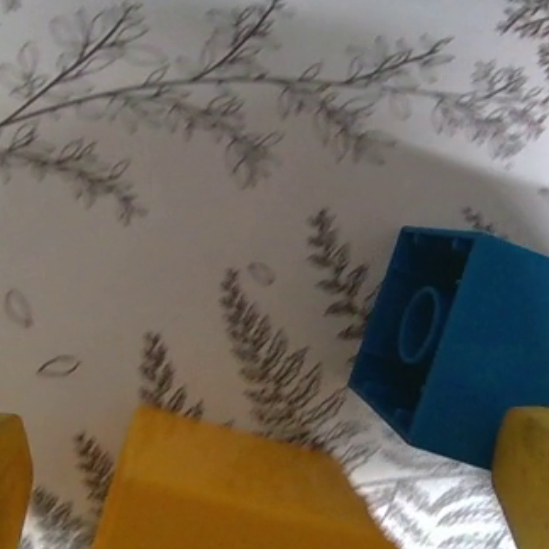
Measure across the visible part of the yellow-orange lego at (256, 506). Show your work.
Physical size ≈ 3.8 cm
Edge pixels: (105, 506), (365, 506)
Size in the image = 365 − 105 = 260 px
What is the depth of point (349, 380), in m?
0.12
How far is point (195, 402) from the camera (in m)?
0.12
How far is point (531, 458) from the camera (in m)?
0.08
